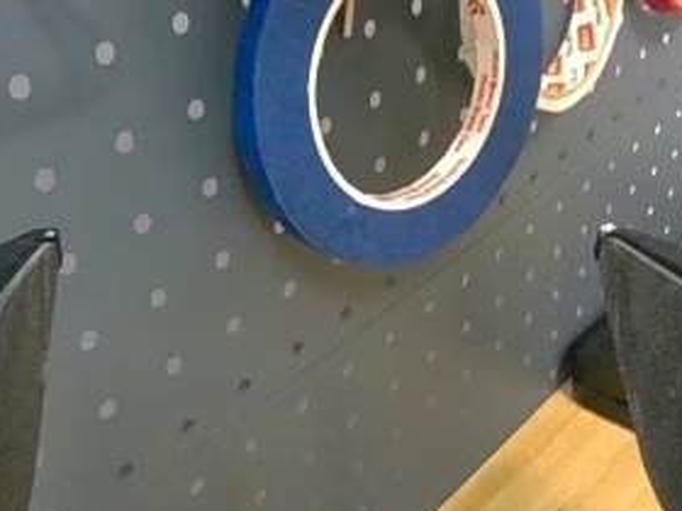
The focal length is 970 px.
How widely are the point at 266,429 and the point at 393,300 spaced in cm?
7.0

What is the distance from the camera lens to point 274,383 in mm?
319

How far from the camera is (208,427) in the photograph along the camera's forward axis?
0.983ft

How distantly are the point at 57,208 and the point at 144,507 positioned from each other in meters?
0.103

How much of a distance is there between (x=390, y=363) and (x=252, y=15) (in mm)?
164

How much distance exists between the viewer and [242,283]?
29.3 centimetres

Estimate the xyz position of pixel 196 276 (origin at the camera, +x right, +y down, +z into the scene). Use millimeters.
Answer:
(-42, 6, 277)

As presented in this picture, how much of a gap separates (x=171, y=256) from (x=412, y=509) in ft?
0.653

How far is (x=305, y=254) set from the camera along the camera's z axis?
1.023 feet

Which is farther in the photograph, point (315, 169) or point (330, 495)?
point (330, 495)

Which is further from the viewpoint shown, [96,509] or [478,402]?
[478,402]

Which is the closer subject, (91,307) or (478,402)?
(91,307)

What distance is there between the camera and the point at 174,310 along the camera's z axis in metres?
0.274

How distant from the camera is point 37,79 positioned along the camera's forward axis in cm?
22.0

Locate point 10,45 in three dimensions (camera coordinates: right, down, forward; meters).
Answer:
(-0.075, -0.048, 0.212)

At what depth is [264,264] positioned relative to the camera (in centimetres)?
29.8

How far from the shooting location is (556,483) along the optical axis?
0.448m

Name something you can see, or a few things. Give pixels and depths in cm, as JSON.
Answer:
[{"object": "blue tape roll", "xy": [381, 66], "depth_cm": 31.1}]
